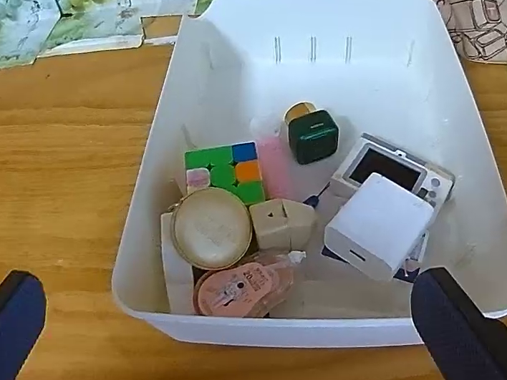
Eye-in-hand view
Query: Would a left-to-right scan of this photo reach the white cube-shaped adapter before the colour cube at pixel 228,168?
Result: no
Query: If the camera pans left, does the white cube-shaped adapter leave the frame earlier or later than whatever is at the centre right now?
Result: earlier
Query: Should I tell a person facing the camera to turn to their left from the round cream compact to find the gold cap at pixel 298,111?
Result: yes
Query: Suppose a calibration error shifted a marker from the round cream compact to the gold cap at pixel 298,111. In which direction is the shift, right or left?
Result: right
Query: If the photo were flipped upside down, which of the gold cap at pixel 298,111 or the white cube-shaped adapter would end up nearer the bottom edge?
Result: the gold cap
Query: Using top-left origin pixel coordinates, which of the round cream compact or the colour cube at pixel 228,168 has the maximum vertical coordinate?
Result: the round cream compact
